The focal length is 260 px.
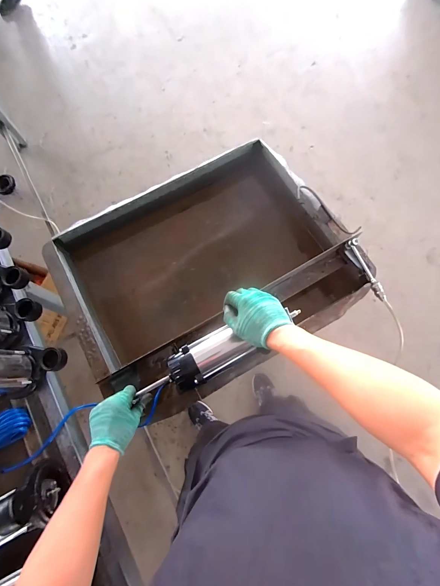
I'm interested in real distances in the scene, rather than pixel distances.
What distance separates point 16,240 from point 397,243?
2369 millimetres

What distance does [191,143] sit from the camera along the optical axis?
6.107 feet

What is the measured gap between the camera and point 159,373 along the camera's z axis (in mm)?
642

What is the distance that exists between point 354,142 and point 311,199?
1480 mm

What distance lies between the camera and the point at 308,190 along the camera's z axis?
0.799 m

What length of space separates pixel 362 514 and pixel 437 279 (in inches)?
72.63

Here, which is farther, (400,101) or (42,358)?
(400,101)

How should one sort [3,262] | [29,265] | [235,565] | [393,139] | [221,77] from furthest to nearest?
[221,77]
[393,139]
[29,265]
[3,262]
[235,565]

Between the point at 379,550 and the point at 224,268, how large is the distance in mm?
769

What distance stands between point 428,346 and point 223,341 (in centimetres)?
162.5

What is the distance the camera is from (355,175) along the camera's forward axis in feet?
6.055

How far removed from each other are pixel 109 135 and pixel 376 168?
6.034 ft

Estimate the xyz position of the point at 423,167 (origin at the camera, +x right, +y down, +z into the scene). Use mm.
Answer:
(1332, -819, 1846)

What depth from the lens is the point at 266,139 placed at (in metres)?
1.927

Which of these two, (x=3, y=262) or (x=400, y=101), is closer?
(x=3, y=262)

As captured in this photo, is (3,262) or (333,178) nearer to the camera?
(3,262)

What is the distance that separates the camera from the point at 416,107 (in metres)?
1.987

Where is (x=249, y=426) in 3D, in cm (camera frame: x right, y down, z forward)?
(5.2, 24.5, 47.1)

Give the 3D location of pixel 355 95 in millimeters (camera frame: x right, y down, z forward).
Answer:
(959, -1398, 2002)

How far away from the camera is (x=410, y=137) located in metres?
1.857

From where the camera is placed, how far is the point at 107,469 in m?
0.440

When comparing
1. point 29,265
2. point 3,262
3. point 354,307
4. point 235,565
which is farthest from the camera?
point 354,307

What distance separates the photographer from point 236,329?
0.487m
